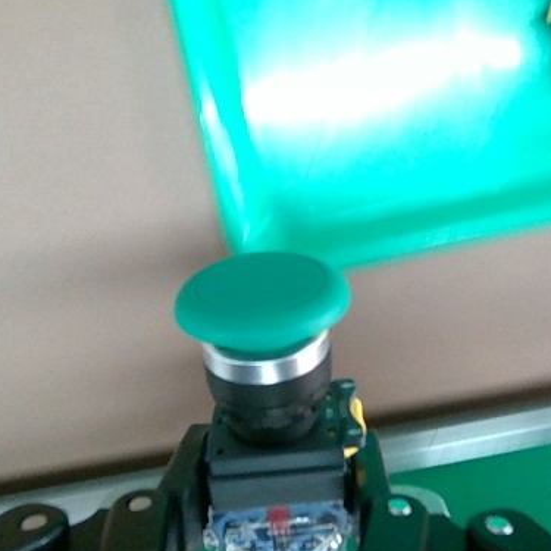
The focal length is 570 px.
gripper opening for the green-capped button: 3.9 centimeters
